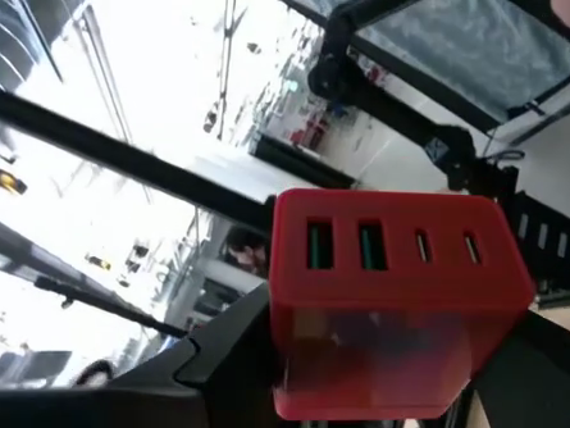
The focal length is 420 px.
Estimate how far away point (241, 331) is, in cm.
7.5
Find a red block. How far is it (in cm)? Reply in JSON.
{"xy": [402, 288], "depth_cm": 7.3}
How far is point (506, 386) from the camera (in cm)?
8.1
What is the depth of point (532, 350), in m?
0.071
